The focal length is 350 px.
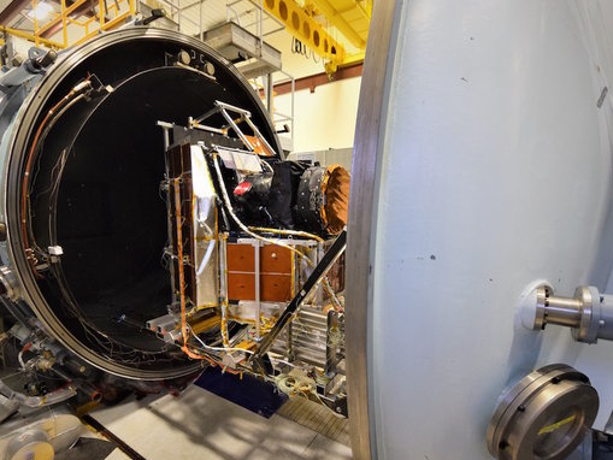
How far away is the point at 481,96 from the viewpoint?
61 cm

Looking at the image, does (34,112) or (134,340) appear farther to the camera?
(134,340)

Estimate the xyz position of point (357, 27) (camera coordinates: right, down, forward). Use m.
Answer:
(0.64, -2.74, 4.92)

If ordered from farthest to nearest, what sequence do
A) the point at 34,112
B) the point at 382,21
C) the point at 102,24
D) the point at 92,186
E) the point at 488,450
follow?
1. the point at 102,24
2. the point at 92,186
3. the point at 34,112
4. the point at 488,450
5. the point at 382,21

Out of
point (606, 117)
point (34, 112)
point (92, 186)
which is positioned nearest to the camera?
point (606, 117)

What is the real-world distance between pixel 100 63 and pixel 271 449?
2206mm

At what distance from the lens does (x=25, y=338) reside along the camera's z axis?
1.65 metres

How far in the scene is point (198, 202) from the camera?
153cm

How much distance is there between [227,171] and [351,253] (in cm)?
139

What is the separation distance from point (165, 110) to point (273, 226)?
100 centimetres

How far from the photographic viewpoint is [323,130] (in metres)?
7.21

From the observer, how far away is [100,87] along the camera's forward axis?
166 centimetres

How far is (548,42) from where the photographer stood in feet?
2.22

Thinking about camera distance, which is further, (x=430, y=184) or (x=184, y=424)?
(x=184, y=424)

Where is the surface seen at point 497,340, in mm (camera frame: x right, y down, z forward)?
(327, 194, 640)

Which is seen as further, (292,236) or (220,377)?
(220,377)

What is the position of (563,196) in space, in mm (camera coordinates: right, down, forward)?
(467, -59, 705)

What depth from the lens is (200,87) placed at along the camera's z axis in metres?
2.12

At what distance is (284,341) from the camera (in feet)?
5.55

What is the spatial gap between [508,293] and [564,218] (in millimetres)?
202

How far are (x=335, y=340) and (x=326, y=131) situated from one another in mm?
6199

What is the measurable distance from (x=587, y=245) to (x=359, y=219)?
54cm

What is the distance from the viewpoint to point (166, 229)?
209cm
